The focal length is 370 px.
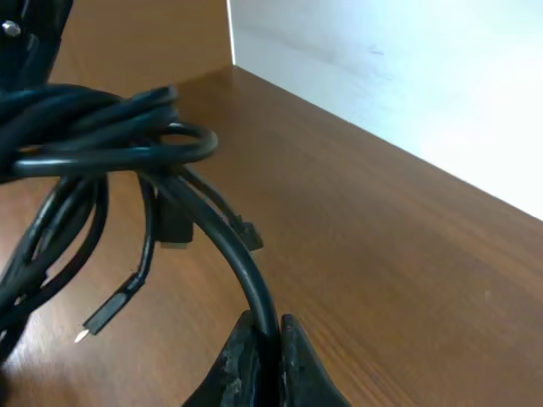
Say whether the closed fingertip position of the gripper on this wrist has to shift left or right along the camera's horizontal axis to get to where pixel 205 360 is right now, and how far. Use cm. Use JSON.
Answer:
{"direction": "left", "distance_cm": 7.9}

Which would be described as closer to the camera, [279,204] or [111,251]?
[111,251]

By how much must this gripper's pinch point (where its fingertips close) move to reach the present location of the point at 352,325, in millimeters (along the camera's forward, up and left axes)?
(369, -119, -102)

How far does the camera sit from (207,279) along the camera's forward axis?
20.66 inches

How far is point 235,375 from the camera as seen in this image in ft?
0.207

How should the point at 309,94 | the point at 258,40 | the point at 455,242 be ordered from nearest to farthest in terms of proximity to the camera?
the point at 455,242, the point at 309,94, the point at 258,40

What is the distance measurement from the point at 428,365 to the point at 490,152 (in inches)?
14.72

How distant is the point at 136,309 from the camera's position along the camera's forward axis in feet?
1.614

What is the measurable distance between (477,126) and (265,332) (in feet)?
2.096

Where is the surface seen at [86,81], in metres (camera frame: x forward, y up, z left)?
(0.874, 0.290, 0.441)

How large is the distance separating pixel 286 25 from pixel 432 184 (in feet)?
1.649

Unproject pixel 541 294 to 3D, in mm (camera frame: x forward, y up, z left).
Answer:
(482, -121, -360)

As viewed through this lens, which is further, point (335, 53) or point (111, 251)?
point (335, 53)

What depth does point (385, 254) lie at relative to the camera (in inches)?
21.46

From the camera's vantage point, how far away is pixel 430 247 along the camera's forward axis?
553 mm

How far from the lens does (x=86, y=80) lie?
2.863ft

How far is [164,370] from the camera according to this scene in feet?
1.413

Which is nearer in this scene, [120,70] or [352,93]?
[352,93]

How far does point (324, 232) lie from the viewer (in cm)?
58.4

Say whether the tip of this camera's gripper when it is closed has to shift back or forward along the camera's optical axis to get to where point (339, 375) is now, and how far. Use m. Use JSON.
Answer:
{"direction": "forward", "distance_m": 0.321}

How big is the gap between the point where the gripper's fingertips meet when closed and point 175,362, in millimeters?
393

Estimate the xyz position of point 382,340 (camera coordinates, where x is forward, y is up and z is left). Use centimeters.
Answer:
(44.5, -16.7, -13.6)

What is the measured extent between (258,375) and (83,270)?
0.561 metres

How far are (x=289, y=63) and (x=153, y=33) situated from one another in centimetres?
34.6

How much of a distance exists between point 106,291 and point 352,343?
0.340m

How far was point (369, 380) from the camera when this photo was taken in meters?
0.411

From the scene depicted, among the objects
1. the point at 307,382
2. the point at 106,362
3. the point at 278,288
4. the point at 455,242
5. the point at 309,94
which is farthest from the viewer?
the point at 309,94
